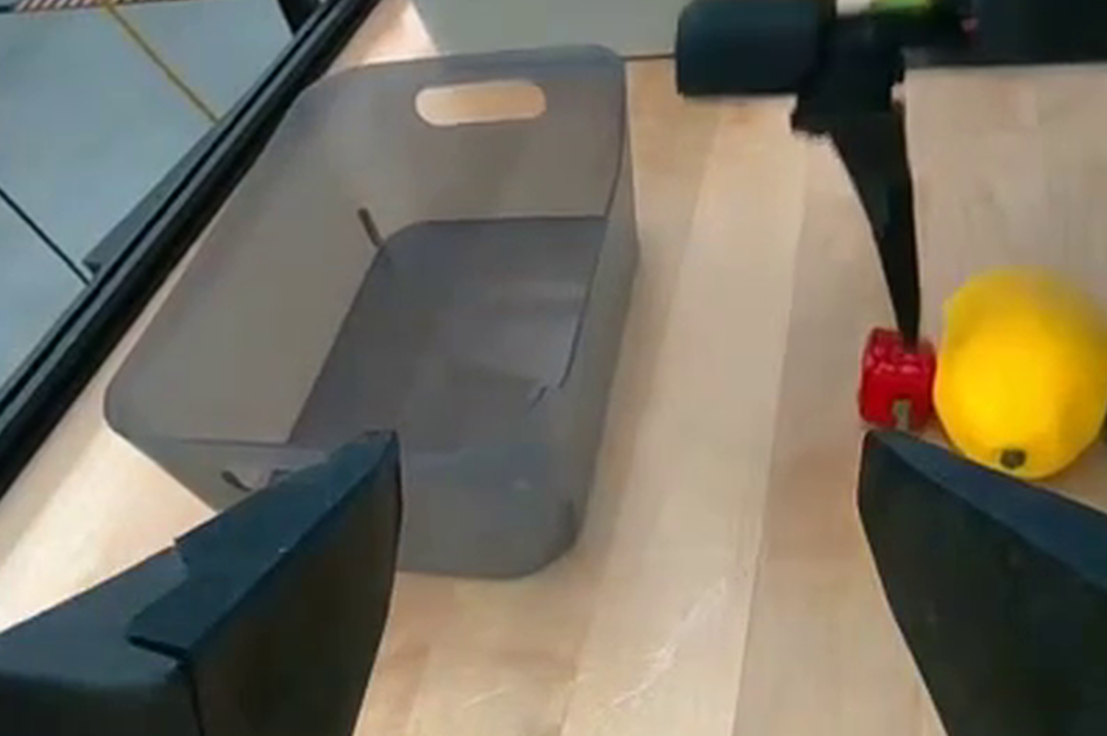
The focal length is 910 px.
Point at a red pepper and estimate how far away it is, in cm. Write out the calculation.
Location: (896, 366)
Edge pixels: (863, 377), (932, 381)
Span in the image = sqrt((932 - 863)^2 + (381 - 377)^2) = 69 px
Actual span: about 2.1 cm
Distance from the camera = focal length * actual span / span in the image = 910 * 2.1 / 69 = 27.7 cm
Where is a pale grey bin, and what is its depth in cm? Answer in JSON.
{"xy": [400, 291], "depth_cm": 40.2}
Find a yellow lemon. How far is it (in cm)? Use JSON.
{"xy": [1027, 352], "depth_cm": 25.3}
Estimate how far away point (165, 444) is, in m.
0.258
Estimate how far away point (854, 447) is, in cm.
29.9
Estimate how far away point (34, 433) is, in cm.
38.1
